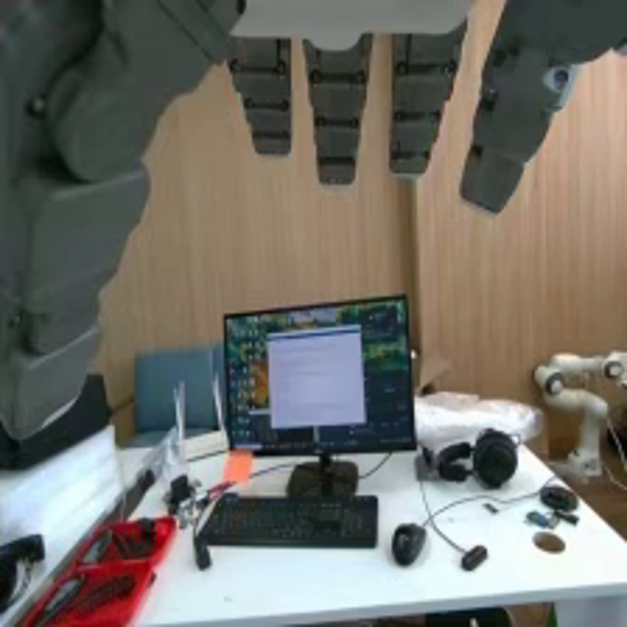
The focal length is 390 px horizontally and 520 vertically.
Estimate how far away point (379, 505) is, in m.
0.996
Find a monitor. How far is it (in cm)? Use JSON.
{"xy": [323, 382], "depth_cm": 109.0}
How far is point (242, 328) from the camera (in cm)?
114.2
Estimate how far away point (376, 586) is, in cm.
76.2
